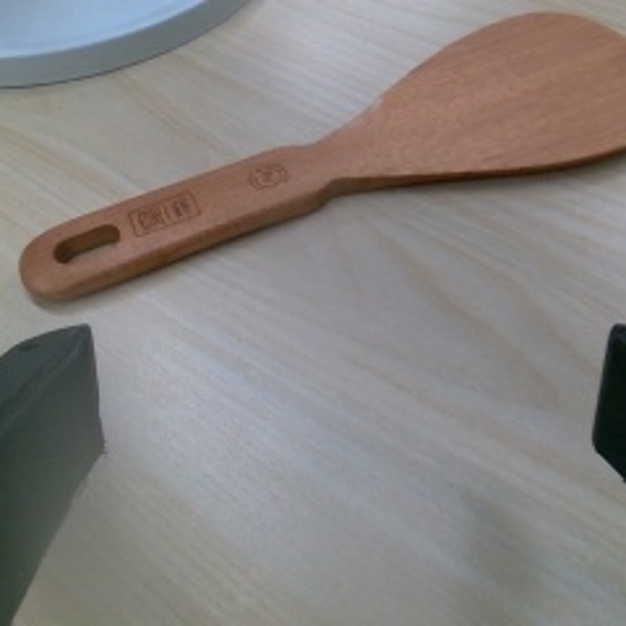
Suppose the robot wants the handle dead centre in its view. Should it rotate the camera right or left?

Left.

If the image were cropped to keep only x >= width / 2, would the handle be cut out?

Yes.

